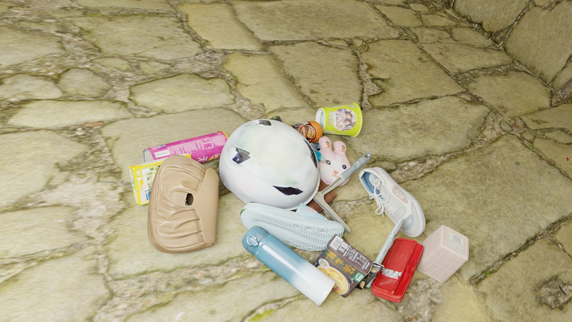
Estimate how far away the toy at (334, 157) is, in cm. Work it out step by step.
Opposite edges: (327, 136), (327, 185)
Actual size ≈ 13.9 cm
Apparent size = 185 − 136 = 49 px
Focal length ≈ 410 px
Depth = focal length × actual size / apparent size = 410 × 13.9 / 49 = 116.3 cm
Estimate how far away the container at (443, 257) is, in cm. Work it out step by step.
Opposite edges: (455, 230), (430, 277)
Actual size ≈ 13.4 cm
Apparent size = √((455 − 430)² + (277 − 230)²) = 53 px
Depth = focal length × actual size / apparent size = 410 × 13.4 / 53 = 103.7 cm
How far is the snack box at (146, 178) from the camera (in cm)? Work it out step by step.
Opposite edges: (147, 161), (147, 204)
Actual size ≈ 9.6 cm
Apparent size = 204 − 161 = 43 px
Depth = focal length × actual size / apparent size = 410 × 9.6 / 43 = 91.5 cm
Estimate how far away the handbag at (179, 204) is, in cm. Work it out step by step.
Opposite edges: (182, 155), (182, 252)
Actual size ≈ 20.6 cm
Apparent size = 252 − 155 = 97 px
Depth = focal length × actual size / apparent size = 410 × 20.6 / 97 = 87.1 cm
